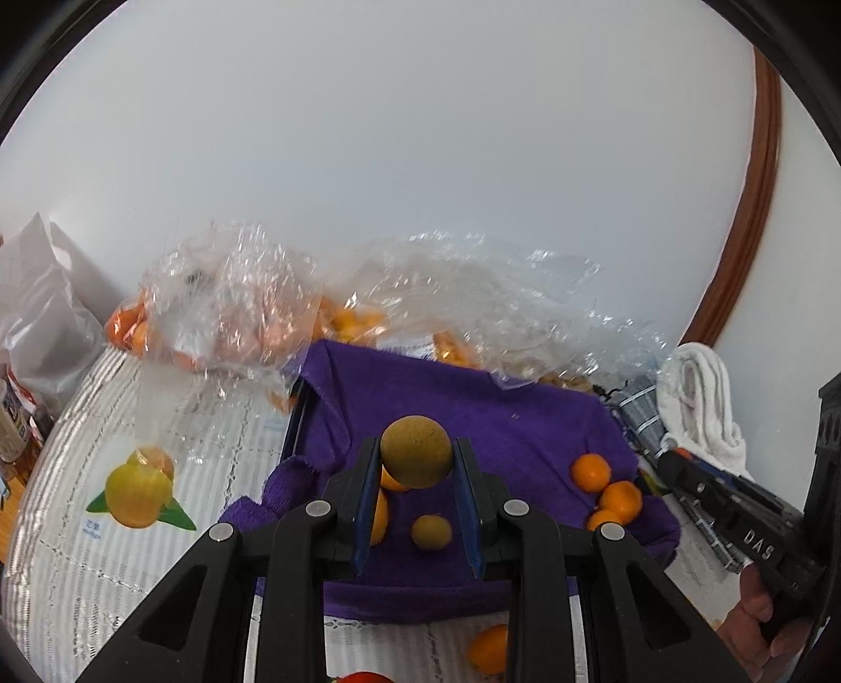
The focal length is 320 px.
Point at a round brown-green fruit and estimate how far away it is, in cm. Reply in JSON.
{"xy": [417, 451], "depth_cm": 10.8}
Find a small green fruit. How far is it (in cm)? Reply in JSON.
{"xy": [431, 532], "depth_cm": 17.8}
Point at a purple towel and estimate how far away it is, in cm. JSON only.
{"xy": [505, 421], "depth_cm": 31.3}
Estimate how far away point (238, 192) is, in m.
0.281
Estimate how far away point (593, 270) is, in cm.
31.3
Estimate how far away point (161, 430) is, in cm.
18.5
